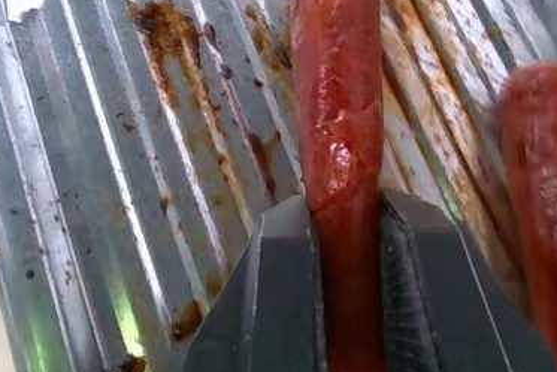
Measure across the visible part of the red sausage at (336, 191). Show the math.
Real span ≈ 1.2 cm
Endpoints: (305, 192), (378, 190)
Span in the image = √((378 − 305)² + (192 − 190)²) = 73 px
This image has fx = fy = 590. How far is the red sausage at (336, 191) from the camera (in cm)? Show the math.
Depth = focal length × real span ÷ span in the image = 590 × 1.2 ÷ 73 = 9.7 cm
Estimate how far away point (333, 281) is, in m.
0.088
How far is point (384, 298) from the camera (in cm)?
8.3
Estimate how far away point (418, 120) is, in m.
0.127
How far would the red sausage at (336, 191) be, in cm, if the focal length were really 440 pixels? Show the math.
Depth = focal length × real span ÷ span in the image = 440 × 1.2 ÷ 73 = 7.2 cm
